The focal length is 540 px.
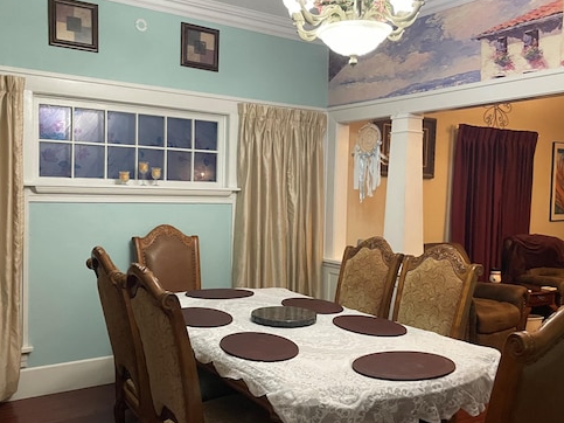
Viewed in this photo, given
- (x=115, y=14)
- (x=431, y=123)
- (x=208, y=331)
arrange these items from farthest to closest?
1. (x=431, y=123)
2. (x=115, y=14)
3. (x=208, y=331)

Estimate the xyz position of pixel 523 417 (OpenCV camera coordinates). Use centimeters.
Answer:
(58, 50, 131)

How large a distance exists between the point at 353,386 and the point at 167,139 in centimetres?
270

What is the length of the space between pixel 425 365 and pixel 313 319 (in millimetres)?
690

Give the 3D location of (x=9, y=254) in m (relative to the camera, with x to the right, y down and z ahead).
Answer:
(-1.64, 0.26, 3.25)

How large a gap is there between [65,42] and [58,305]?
66.6 inches

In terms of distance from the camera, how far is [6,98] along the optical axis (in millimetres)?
3196

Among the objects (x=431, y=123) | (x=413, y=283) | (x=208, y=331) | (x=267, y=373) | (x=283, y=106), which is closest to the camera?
(x=267, y=373)

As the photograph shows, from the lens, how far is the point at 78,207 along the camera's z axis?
11.7 feet

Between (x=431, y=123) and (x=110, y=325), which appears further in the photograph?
(x=431, y=123)

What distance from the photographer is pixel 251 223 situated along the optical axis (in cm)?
420

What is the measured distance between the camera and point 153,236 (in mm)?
3769

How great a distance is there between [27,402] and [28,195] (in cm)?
128

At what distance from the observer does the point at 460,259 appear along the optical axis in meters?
2.74

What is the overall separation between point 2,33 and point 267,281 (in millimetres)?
2470

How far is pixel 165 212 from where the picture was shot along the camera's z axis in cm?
390

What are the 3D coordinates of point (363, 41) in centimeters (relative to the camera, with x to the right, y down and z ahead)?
(34, -70, 224)

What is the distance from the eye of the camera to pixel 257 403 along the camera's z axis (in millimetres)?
1984

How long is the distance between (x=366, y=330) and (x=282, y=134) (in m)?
2.23

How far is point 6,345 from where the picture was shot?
3239 millimetres

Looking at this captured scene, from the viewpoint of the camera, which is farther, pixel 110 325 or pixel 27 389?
pixel 27 389

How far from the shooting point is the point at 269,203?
13.9ft

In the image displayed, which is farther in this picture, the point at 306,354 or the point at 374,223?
the point at 374,223
